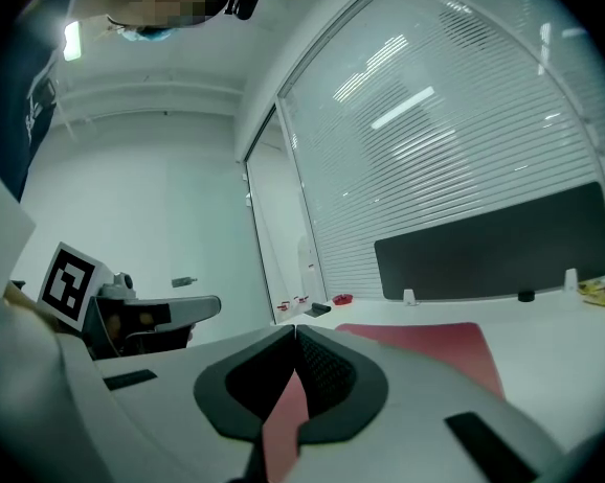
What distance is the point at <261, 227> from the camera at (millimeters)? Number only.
1797
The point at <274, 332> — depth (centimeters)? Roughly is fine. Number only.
9
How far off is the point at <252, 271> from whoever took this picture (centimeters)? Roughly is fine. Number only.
162
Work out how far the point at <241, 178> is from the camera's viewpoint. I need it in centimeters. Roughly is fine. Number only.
178
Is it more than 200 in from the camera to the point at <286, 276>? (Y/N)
N
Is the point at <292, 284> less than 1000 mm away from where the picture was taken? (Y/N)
N
